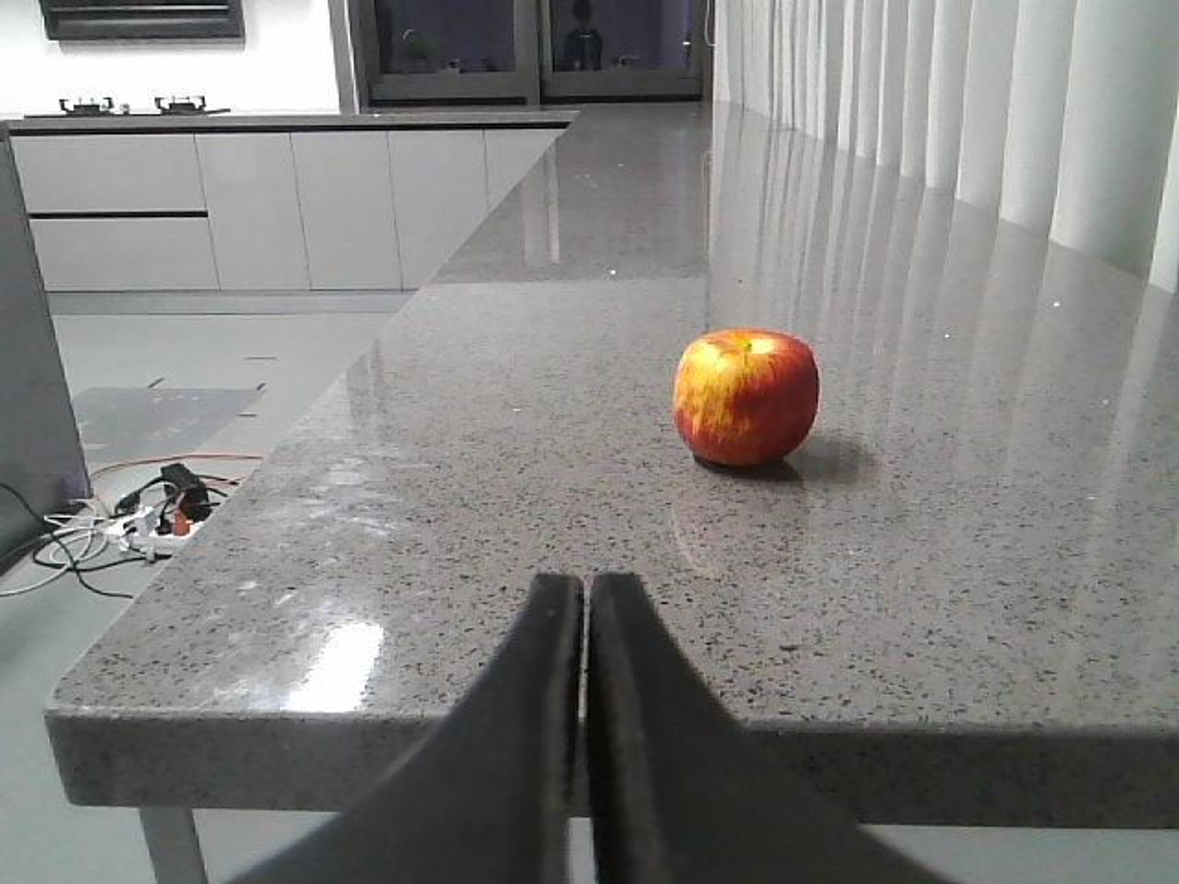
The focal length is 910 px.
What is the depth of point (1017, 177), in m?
1.102
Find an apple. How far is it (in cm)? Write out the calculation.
Location: (747, 382)
Edge pixels: (673, 396), (817, 396)
Size in the image = 817 - 673 = 144 px
Real size ≈ 7.0 cm
Depth = focal length · real size / size in the image = 910 · 7.0 / 144 = 44.2 cm
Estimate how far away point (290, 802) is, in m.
0.299
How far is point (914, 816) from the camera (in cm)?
29.0
